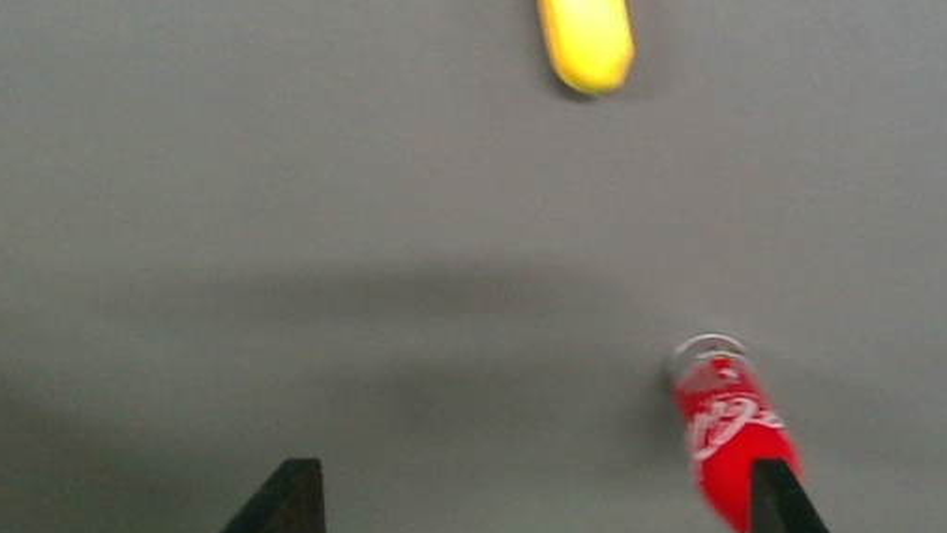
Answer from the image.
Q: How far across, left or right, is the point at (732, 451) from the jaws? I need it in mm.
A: 83 millimetres right
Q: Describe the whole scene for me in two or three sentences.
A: A wrist camera looks down at a plain grey surface with soft shadows across it. A red can with white lettering lies at the lower right, partly behind one of the dark gripper fingers, and a smooth yellow object is cut off by the top edge. The rest of the surface is empty.
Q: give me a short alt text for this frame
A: Gripper above a plain grey surface with two objects
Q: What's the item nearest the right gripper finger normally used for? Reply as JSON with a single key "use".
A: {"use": "holding a soft drink"}
